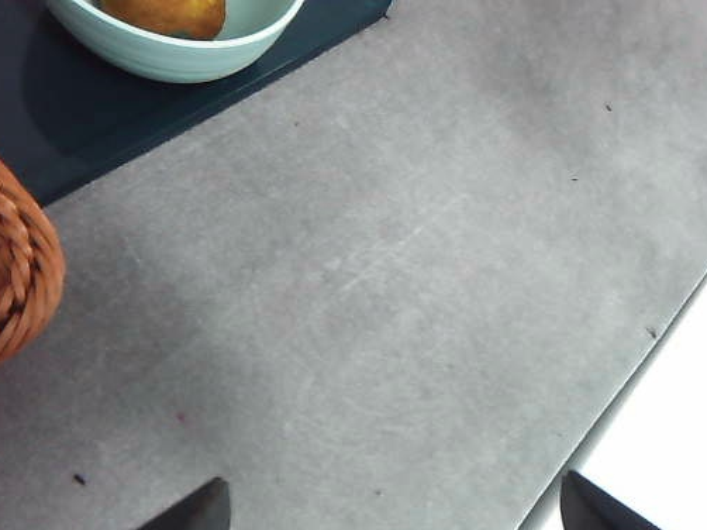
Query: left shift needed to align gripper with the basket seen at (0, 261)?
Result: Yes
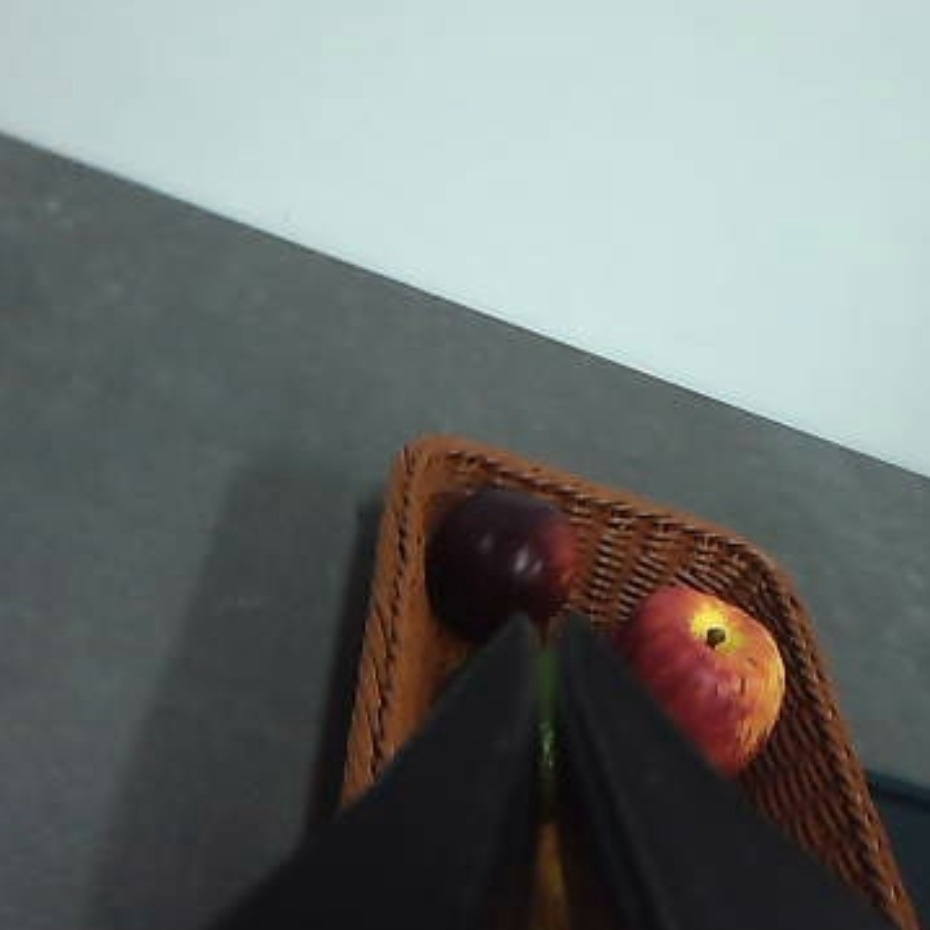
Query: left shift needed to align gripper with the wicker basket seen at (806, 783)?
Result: No
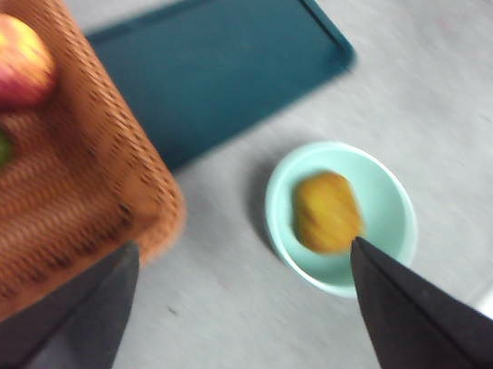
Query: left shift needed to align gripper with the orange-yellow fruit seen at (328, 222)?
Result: No
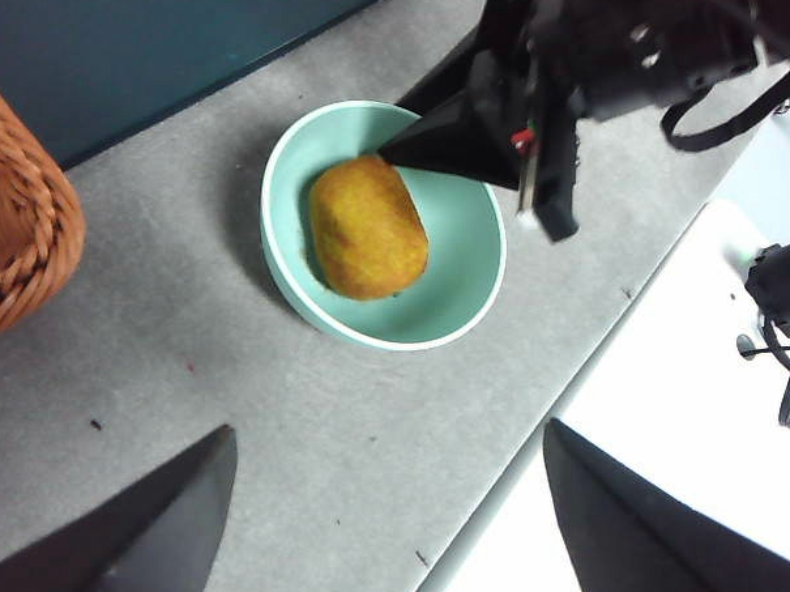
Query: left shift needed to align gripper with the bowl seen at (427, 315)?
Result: No
